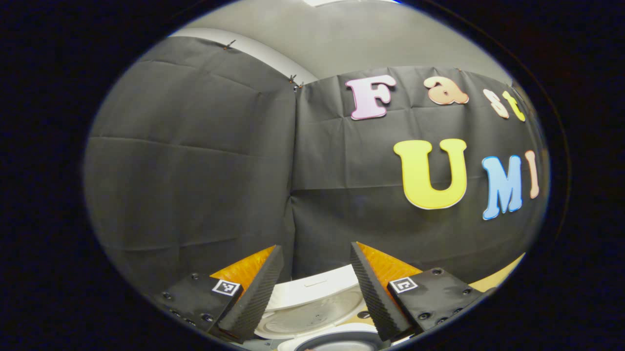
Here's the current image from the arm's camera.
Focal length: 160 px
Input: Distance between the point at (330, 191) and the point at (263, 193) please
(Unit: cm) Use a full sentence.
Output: A string stretched from the point at (330, 191) to the point at (263, 193) would measure 32.6 cm.
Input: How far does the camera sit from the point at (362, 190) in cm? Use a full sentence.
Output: In this image, the depth of the point at (362, 190) is roughly 66.7 cm.
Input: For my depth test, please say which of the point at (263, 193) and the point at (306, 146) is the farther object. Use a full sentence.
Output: In terms of distance to the camera, between the point at (263, 193) and the point at (306, 146) the larger belongs to the point at (306, 146).
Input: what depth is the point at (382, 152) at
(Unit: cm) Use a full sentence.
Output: The point at (382, 152) sits 65.2 cm from the camera.
